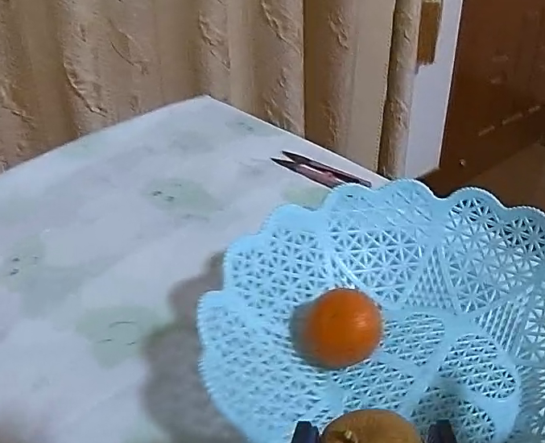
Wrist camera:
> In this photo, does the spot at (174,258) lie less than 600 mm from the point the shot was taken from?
Yes
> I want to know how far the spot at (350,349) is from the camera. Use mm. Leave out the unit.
235
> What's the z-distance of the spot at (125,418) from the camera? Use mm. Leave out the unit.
234
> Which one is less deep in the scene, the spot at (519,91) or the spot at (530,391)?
spot at (530,391)
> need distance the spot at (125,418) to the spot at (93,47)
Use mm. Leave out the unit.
526
